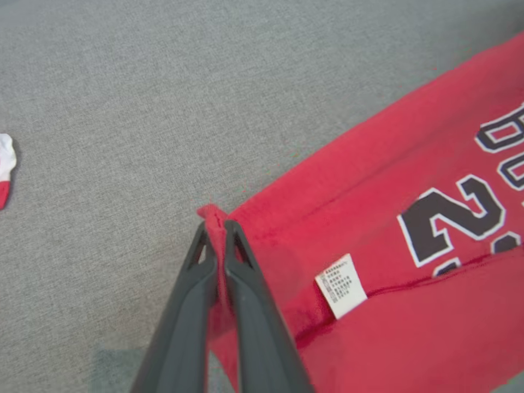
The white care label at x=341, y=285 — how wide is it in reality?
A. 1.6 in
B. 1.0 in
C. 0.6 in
B
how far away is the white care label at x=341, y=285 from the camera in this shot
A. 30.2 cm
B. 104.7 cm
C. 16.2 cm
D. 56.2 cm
C
